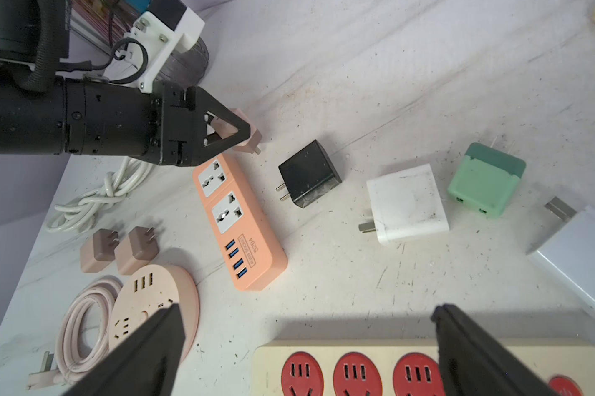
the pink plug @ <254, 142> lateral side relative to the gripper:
left
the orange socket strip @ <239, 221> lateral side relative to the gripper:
left
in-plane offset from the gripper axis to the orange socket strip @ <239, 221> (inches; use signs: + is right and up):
[-2.8, -4.0]
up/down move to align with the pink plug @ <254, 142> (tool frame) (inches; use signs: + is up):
-2.0
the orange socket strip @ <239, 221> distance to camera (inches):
11.9
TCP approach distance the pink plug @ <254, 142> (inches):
10.5
